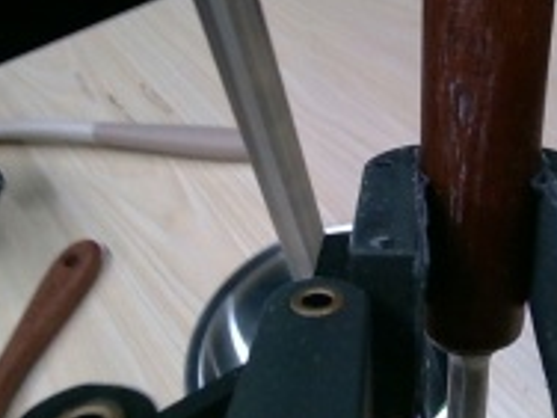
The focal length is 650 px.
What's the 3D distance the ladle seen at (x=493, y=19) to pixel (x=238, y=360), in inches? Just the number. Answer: 10.8
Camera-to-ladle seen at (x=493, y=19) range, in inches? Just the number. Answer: 3.0
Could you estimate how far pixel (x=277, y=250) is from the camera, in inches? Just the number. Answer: 14.5
